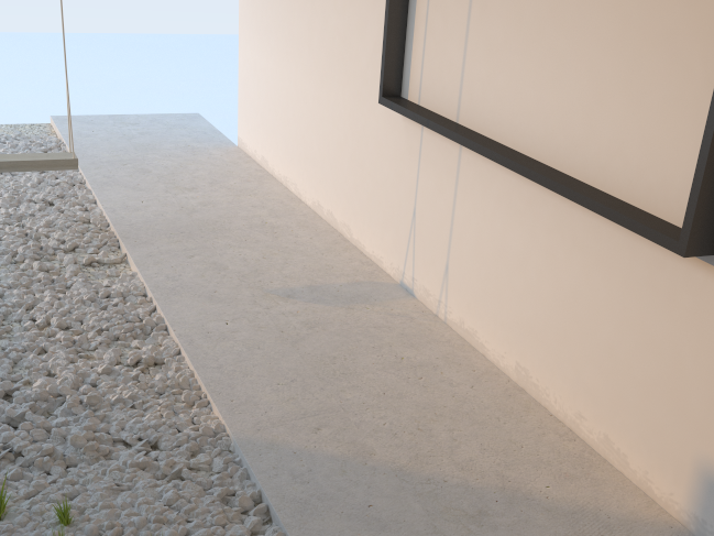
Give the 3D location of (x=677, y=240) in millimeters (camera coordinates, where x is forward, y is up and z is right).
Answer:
(2519, 67, 813)

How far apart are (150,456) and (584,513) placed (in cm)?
130

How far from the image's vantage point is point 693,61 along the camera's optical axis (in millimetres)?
2569

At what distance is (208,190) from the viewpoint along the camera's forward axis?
5547 mm

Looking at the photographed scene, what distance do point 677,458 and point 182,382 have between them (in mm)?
1654

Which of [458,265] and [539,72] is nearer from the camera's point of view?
[539,72]

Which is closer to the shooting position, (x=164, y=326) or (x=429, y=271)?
(x=164, y=326)

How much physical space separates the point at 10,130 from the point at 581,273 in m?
4.95

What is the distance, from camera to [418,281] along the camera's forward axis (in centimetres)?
417

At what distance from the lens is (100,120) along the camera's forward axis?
7.05 m

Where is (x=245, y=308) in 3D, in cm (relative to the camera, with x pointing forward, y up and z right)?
(396, -17, -45)

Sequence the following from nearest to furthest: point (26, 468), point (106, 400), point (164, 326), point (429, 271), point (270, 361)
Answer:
point (26, 468) → point (106, 400) → point (270, 361) → point (164, 326) → point (429, 271)

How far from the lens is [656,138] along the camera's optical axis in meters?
2.71

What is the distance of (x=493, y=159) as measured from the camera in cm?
334

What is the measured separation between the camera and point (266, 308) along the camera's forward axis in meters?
3.98

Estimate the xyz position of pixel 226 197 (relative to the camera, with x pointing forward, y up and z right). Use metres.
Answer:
(5.45, 0.38, -0.72)

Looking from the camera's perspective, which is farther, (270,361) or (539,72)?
(270,361)

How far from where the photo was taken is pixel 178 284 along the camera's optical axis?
4.17 meters

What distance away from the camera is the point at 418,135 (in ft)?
13.4

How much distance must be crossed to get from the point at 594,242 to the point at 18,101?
920cm

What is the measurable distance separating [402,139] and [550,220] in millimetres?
1163

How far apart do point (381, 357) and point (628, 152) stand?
48.2 inches

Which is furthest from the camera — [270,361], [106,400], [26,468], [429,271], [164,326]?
[429,271]
